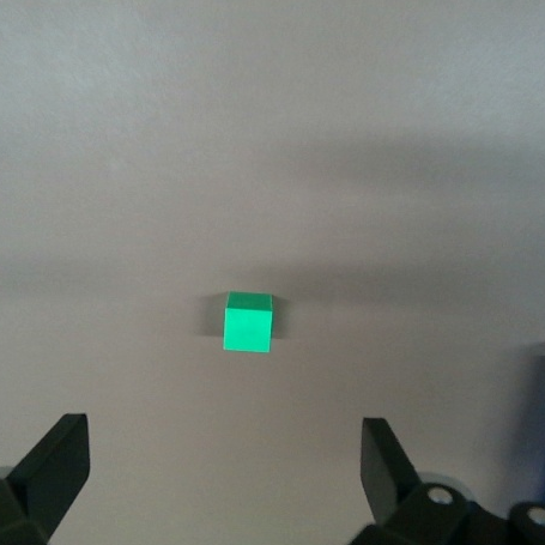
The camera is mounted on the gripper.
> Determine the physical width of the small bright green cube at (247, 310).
32 mm
